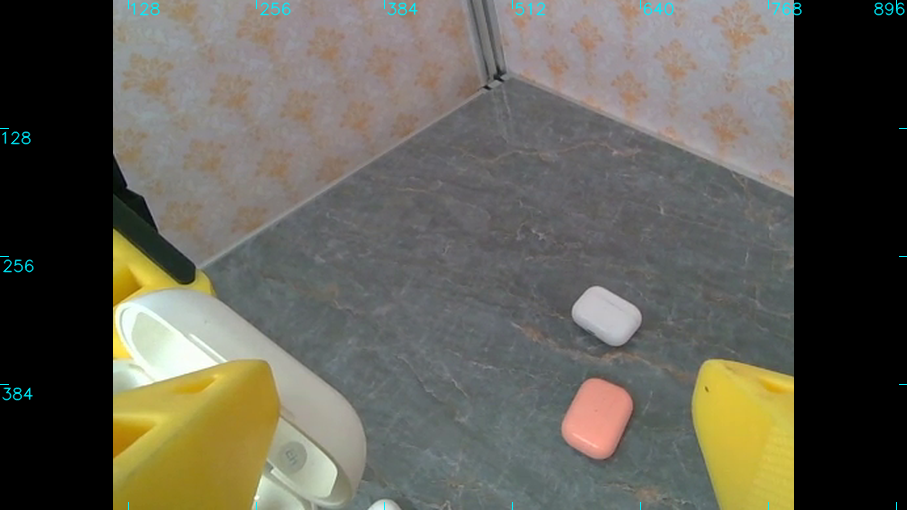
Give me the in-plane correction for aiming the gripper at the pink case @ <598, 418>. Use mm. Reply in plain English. Move 90 millimetres to the right and 264 millimetres down to align with the pink case @ <598, 418>.
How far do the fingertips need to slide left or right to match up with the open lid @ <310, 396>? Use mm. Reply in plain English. 34 millimetres to the left, more or less.
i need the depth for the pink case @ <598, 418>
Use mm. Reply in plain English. Roughly 400 millimetres.
